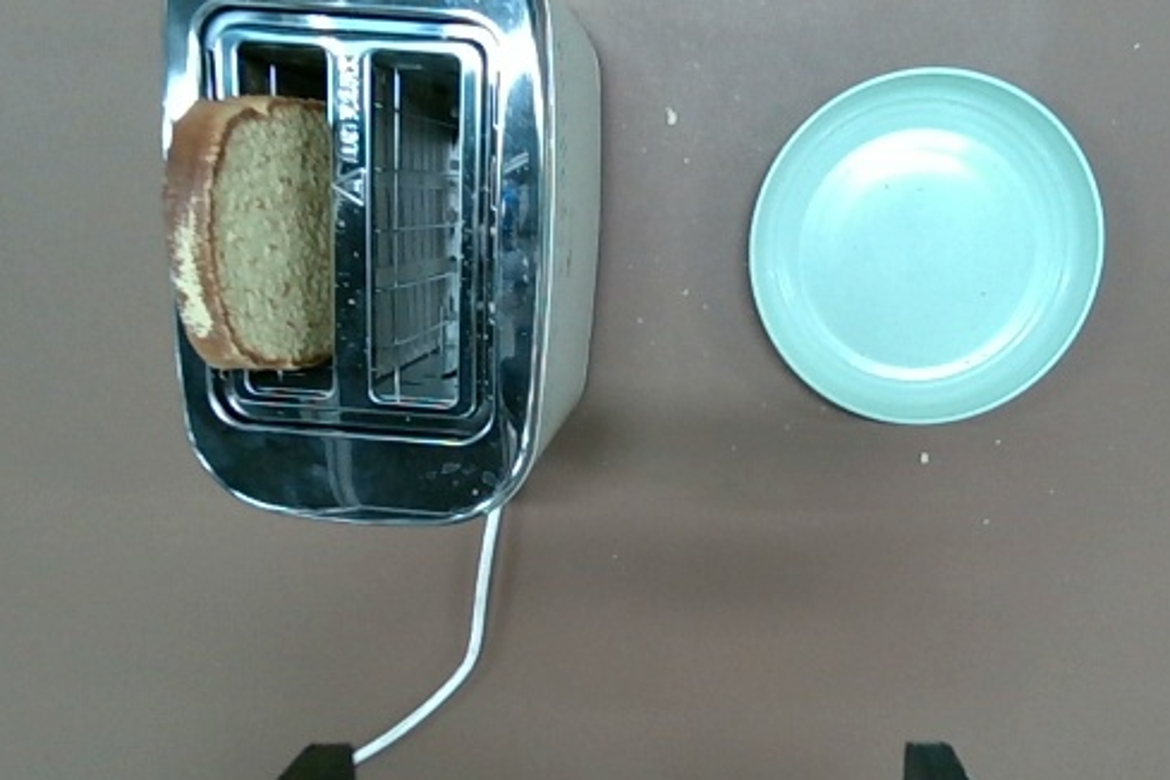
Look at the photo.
(1) A puck slides from the mint-green plate at (924, 242) horizontally toward the right border of the image. Will it go over the image's central vertical line?
Solution: no
(2) Dragging the mint-green plate at (924, 242) to the left in the image: toward the centre or away from the centre?
Solution: toward the centre
